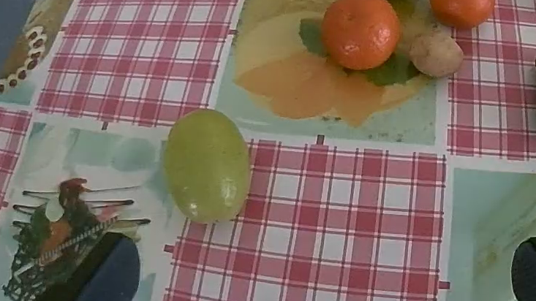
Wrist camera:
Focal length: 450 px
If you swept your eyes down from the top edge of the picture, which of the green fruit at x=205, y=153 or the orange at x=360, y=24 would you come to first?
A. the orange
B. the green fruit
A.
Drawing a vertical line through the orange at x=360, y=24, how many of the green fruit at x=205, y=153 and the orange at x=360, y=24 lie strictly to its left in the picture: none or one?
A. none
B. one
B.
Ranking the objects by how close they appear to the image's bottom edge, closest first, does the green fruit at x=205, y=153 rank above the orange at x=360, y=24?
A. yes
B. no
A.
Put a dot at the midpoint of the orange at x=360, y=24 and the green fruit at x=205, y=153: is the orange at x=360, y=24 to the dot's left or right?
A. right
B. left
A.
